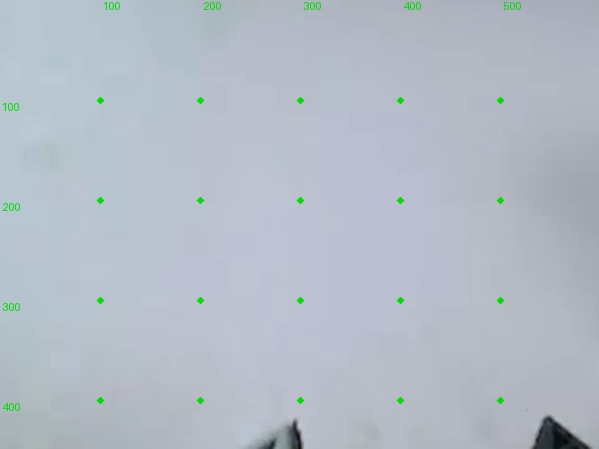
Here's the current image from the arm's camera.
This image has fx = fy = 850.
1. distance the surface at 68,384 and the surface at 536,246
17.4 cm
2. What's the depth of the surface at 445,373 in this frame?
28.6 cm
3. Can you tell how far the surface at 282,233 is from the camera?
31.7 cm
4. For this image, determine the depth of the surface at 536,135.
32.0 cm
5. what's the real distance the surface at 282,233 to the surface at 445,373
8.0 cm
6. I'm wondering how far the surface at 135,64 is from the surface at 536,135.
16.4 cm
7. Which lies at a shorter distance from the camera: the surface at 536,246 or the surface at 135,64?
the surface at 536,246
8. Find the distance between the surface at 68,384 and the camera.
30.2 cm
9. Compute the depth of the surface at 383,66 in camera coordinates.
34.2 cm
